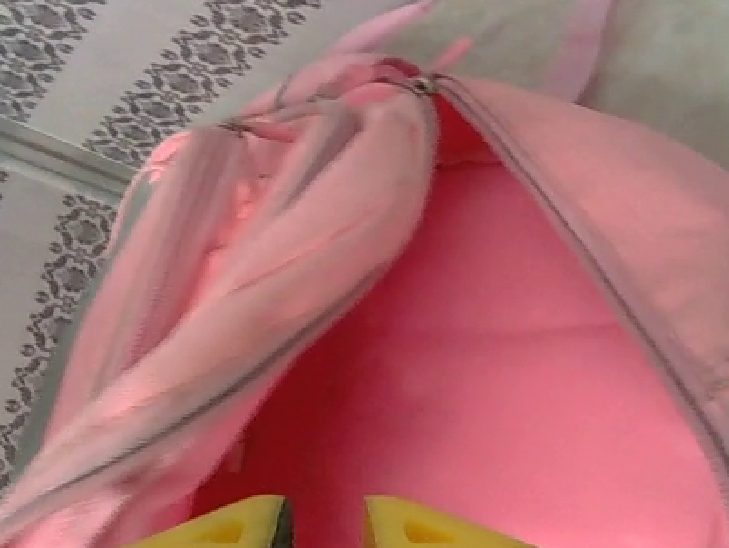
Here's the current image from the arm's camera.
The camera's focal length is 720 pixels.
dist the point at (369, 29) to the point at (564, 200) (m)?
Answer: 0.377 meters
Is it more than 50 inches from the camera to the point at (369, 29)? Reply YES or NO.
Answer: NO
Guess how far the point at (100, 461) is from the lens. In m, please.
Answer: 0.152 meters
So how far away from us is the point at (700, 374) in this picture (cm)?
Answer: 18.5 centimeters
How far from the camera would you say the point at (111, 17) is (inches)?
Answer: 23.0 inches
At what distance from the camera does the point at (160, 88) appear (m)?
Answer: 0.671 meters
